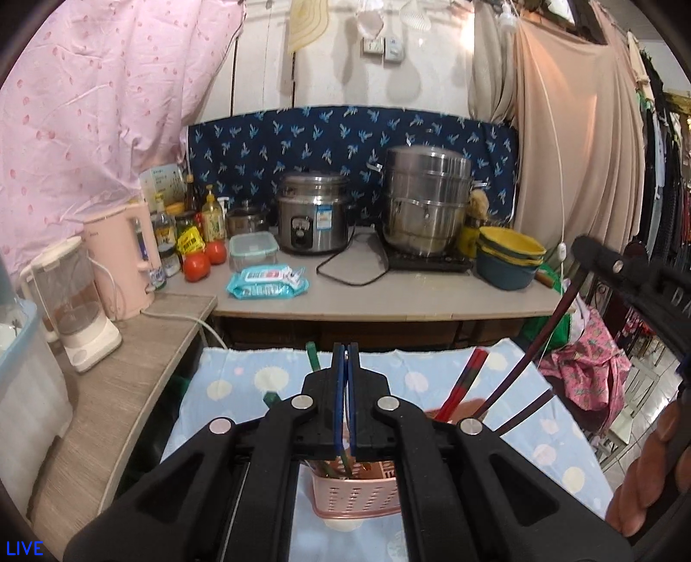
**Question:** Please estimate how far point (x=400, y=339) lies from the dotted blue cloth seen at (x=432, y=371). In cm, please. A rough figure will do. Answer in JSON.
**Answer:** {"answer_cm": 27}

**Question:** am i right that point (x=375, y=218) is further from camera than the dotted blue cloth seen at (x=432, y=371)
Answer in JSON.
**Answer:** {"answer": true}

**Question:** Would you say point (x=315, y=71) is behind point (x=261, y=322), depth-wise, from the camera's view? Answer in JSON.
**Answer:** {"answer": true}

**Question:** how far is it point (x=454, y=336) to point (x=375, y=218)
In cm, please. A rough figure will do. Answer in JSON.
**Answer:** {"answer_cm": 61}

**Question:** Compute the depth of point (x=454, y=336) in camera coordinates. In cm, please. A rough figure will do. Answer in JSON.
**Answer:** {"answer_cm": 80}

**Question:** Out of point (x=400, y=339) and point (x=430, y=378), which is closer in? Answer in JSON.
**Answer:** {"answer": "point (x=430, y=378)"}

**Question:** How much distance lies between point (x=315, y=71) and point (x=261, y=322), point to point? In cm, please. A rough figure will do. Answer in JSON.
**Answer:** {"answer_cm": 105}

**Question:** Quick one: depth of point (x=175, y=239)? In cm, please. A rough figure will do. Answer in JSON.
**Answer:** {"answer_cm": 77}

